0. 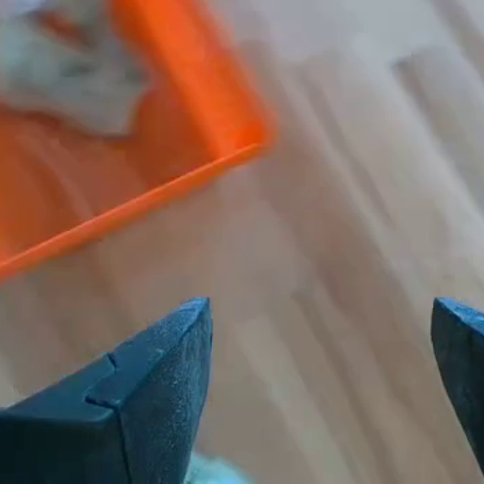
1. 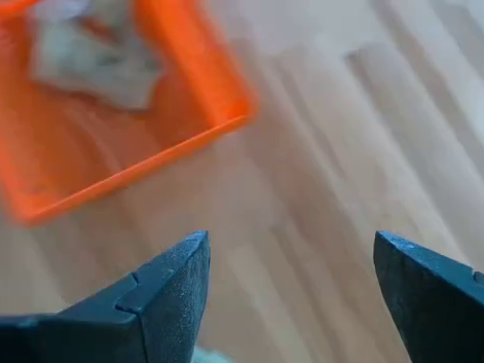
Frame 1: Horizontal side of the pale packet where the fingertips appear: right
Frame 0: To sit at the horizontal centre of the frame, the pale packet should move right.
